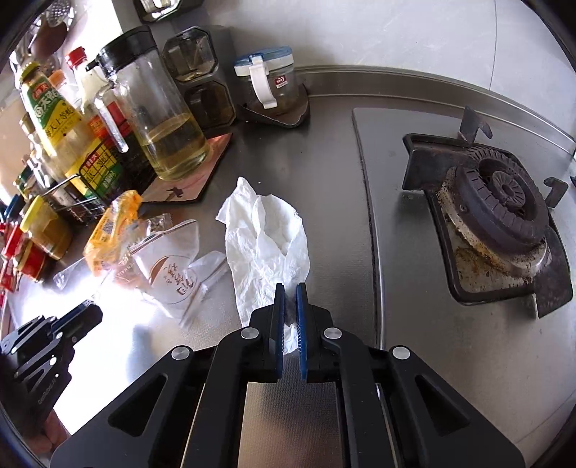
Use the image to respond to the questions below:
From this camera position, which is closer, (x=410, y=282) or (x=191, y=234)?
(x=410, y=282)

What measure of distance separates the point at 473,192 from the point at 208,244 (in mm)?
230

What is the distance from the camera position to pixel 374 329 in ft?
0.40

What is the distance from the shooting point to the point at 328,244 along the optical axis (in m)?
0.16

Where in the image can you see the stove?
(496, 215)

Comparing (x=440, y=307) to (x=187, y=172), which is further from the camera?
(x=187, y=172)

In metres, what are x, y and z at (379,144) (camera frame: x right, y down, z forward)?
(0.098, -0.097, 0.206)

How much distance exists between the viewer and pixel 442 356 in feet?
0.31

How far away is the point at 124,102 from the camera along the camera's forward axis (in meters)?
0.14

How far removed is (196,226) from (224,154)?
4.48 inches

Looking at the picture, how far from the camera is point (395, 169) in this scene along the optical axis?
18.3cm

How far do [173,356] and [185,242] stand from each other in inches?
5.10

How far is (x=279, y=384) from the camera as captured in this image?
0.11m

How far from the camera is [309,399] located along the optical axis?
0.347 feet

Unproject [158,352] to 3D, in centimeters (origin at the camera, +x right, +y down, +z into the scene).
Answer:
(-10.1, 9.0, 13.5)

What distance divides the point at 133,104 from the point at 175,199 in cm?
11.9

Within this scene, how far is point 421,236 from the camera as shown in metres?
0.14

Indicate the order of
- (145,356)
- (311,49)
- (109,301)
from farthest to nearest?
(311,49) > (109,301) > (145,356)
